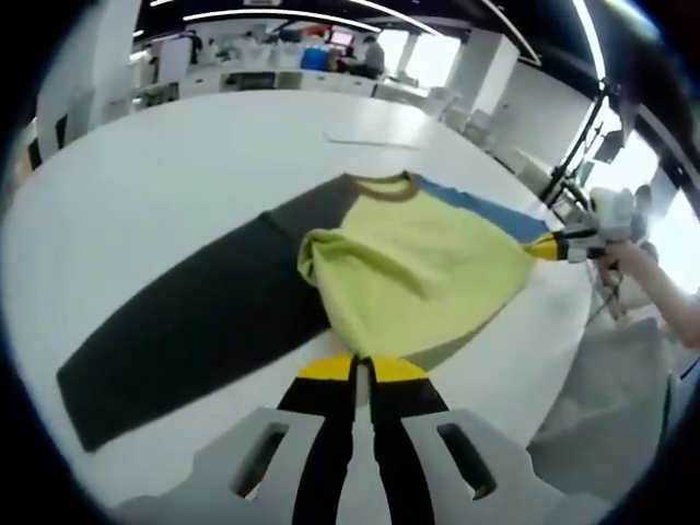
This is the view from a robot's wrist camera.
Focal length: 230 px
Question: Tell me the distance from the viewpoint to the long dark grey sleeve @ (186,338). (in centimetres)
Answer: about 13.6 centimetres

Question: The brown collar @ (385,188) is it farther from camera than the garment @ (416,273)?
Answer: yes

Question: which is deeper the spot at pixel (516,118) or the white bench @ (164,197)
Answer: the spot at pixel (516,118)

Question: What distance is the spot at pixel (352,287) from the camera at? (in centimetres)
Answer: about 17.7 centimetres

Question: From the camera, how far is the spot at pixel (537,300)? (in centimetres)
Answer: about 27.4 centimetres

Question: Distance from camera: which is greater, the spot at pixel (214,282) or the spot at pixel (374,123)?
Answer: the spot at pixel (374,123)

